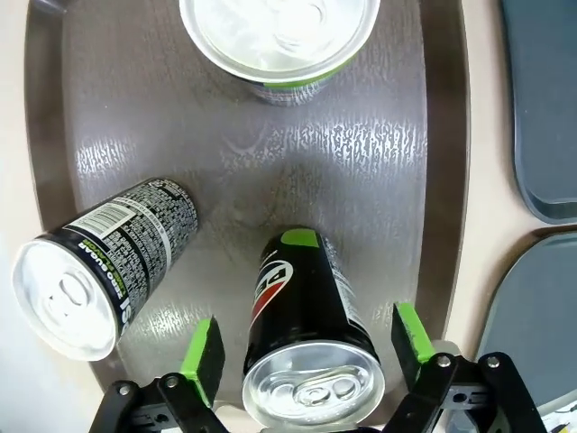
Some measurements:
Input: Where along the depth axis is the upright Pepsi can seen at (x=311, y=362), counting from the camera?
Output: 10.1 cm.
Input: So how much further back is the surface at (x=339, y=118) than the surface at (x=476, y=399), then?
Output: 10.7 cm.
Input: Based on this photo, what's the distance between the upright Pepsi can seen at (x=311, y=362) and the surface at (x=215, y=228)?
Output: 13.1 cm.
Input: whats closer to the camera the surface at (x=42, y=237) or the surface at (x=106, y=189)
Output: The surface at (x=42, y=237).
Input: Distance from camera to the surface at (x=215, y=228) minus distance to the surface at (x=341, y=356): what is it?
Output: 11.2 cm.
Input: How far into the scene is the surface at (x=381, y=99), counting from the camera?
Output: 18.6 cm.
Input: How far is the surface at (x=106, y=189) from the surface at (x=341, y=356)?
Output: 19.1 cm.
